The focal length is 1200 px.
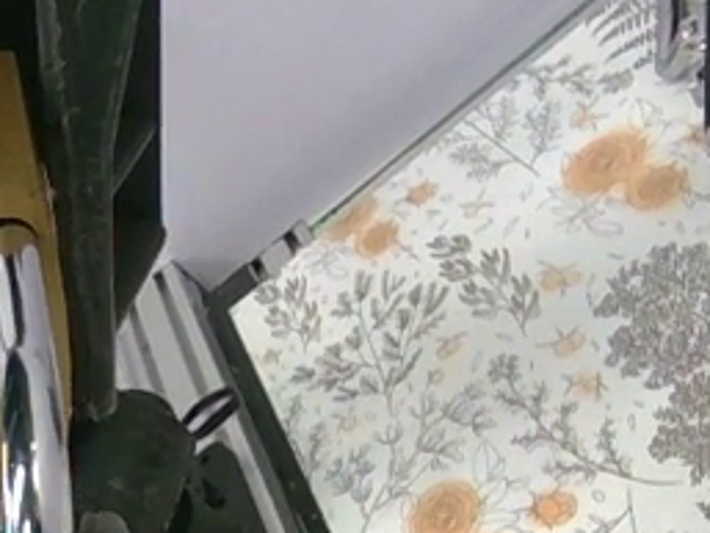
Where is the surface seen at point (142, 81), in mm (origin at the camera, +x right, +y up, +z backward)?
(-40, 35, -226)

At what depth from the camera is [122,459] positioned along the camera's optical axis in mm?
548

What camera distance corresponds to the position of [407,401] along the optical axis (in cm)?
66.3

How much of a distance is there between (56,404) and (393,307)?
59.2cm

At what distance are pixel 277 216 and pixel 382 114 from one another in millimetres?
103

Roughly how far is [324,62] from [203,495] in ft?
1.09

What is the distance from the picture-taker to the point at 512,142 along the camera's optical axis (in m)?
0.76

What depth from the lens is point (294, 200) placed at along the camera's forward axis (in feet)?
2.95

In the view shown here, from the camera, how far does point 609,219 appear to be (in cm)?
67.0

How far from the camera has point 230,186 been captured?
0.88 m

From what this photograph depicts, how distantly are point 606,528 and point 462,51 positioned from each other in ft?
1.40

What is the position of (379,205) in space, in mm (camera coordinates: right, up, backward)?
(12, 37, -790)

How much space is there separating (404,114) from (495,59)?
0.07 m

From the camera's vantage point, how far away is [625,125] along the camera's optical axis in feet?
2.33

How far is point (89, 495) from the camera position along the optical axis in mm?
534

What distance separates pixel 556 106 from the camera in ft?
2.48

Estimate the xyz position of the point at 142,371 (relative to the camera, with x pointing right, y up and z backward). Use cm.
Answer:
(-14.7, -7.2, -82.2)
